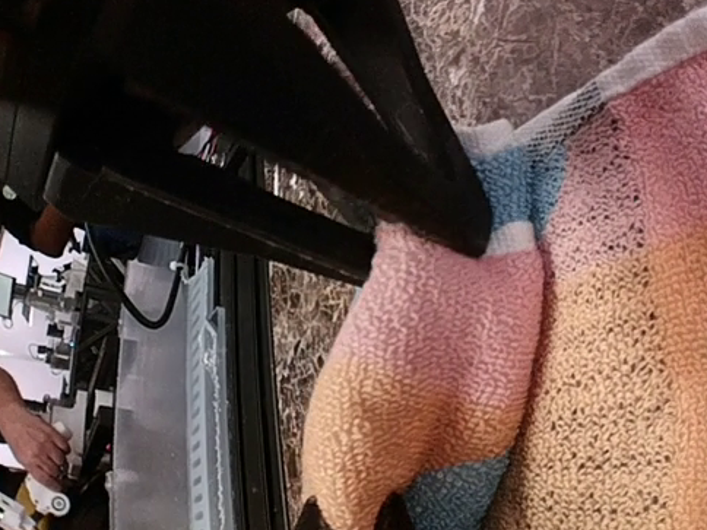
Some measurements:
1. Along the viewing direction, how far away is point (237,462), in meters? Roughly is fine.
about 0.23 m
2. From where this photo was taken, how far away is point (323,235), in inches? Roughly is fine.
about 4 in
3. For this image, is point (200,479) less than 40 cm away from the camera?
yep
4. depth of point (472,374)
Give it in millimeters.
about 86 mm
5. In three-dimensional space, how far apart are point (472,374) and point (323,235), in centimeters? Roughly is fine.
about 4 cm
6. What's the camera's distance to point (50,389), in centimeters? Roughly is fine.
about 289 cm
